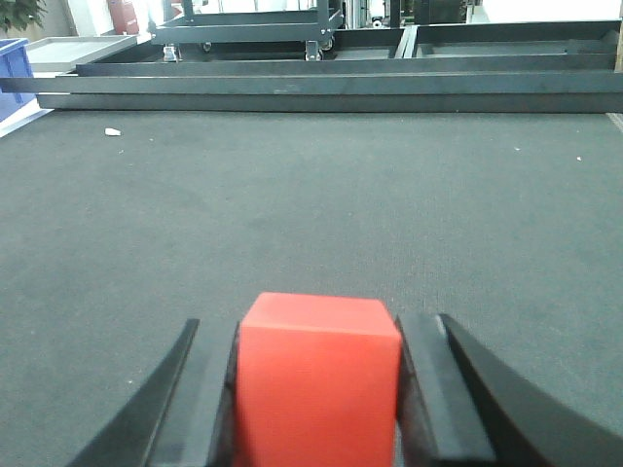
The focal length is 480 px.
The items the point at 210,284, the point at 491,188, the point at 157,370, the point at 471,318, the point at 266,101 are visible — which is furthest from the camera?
the point at 266,101

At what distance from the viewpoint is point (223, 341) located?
0.100m

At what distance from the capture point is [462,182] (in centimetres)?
73.5

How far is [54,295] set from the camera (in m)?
0.571

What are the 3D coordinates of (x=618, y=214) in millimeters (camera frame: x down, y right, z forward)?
(-4, 398, 629)

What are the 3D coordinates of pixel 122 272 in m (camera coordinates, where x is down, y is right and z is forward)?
(0.069, -0.235, 0.602)

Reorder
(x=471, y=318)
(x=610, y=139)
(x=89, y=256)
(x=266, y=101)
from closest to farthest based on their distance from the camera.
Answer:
(x=471, y=318)
(x=89, y=256)
(x=610, y=139)
(x=266, y=101)

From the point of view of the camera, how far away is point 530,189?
702 mm

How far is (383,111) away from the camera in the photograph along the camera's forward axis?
3.329 feet

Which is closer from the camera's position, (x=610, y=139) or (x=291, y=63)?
(x=610, y=139)

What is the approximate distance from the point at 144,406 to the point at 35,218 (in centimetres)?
76.1

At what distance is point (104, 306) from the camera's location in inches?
21.48

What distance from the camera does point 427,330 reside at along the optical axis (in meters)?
0.101

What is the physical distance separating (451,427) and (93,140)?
1.050 meters

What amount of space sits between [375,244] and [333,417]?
1.716ft

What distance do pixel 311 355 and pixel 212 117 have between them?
1027mm

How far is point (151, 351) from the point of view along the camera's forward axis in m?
0.478

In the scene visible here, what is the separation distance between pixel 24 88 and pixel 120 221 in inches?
27.52

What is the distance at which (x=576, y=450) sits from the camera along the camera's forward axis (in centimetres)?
6.5

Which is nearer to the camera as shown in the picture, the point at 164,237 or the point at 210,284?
the point at 210,284

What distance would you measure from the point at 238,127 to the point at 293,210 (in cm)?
36.8

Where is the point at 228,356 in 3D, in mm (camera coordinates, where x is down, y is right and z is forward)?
(28, -16, 96)
